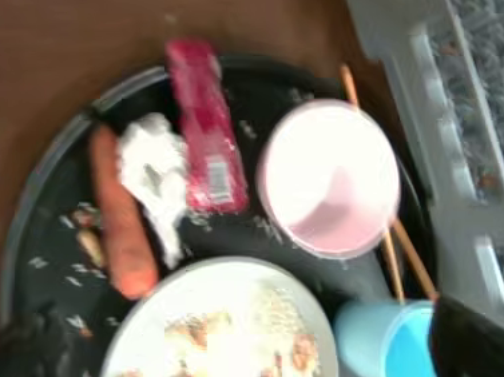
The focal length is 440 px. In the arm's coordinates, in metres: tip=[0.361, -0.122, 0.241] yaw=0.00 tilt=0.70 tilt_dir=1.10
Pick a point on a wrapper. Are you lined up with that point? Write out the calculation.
Wrapper: pixel (201, 126)
Going straight down, the gripper lands at: (136, 264)
Gap right in the picture: about 0.044 m
Gap up in the picture: about 0.102 m
Picture right, in the arm's axes = (cos(yaw), sin(yaw)) = (cos(0.00), sin(0.00)) = (1.000, 0.000)
Picture up, in the arm's axes = (-sin(yaw), cos(yaw)) = (0.000, 1.000)
Move = gap right * picture right + gap up * picture up = 0.044 * (1.000, 0.000) + 0.102 * (0.000, 1.000) = (0.044, 0.102) m
New position = tip + move = (0.361, -0.122) + (0.044, 0.102) = (0.405, -0.020) m
Distance to move = sqrt(0.044^2 + 0.102^2) = 0.111 m
Lined up (within 0.02 m)? 0.111 >= 0.02, so no
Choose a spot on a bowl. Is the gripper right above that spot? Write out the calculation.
Bowl: pixel (328, 178)
Going straight down, the gripper lands at: (136, 264)
Gap right in the picture: about 0.168 m
Gap up in the picture: about 0.072 m
Picture right, in the arm's axes = (cos(yaw), sin(yaw)) = (cos(0.00), sin(0.00)) = (1.000, 0.000)
Picture up, in the arm's axes = (-sin(yaw), cos(yaw)) = (0.000, 1.000)
Move = gap right * picture right + gap up * picture up = 0.168 * (1.000, 0.000) + 0.072 * (0.000, 1.000) = (0.168, 0.072) m
New position = tip + move = (0.361, -0.122) + (0.168, 0.072) = (0.529, -0.050) m
Distance to move = sqrt(0.168^2 + 0.072^2) = 0.183 m
Lined up (within 0.02 m)? 0.183 >= 0.02, so no
